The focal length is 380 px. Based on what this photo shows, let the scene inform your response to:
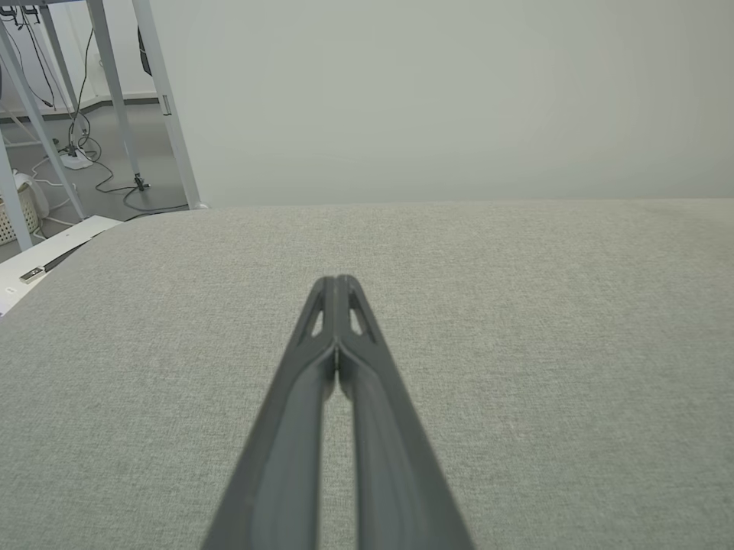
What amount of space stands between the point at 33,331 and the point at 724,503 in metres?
0.452

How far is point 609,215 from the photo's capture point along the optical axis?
16.46 inches

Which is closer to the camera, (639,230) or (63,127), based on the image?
(639,230)

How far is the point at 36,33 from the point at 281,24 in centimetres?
201.5

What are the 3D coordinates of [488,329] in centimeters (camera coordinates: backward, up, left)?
(-26.9, -3.7, -8.2)

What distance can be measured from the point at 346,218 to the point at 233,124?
32.8 cm

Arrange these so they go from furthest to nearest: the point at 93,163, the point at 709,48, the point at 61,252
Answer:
the point at 93,163
the point at 61,252
the point at 709,48

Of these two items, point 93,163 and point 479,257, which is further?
point 93,163

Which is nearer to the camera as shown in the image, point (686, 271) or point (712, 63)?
point (686, 271)

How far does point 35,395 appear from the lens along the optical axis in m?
0.219

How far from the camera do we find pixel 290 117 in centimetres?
58.2

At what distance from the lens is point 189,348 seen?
249 millimetres

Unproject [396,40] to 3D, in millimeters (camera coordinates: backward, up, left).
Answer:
(-519, 332, -41)

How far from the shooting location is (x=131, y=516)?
171 millimetres

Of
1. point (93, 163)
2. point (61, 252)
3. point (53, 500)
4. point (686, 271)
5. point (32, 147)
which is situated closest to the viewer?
point (53, 500)

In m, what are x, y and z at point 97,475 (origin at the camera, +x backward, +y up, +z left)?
(-0.183, -0.109, 0.144)

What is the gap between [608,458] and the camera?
204 mm

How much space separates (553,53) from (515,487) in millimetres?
563

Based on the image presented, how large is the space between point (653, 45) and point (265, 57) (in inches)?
21.19

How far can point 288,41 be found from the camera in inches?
20.37

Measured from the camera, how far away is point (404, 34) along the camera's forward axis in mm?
515

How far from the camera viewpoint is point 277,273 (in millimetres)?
316

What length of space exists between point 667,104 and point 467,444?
2.048 feet
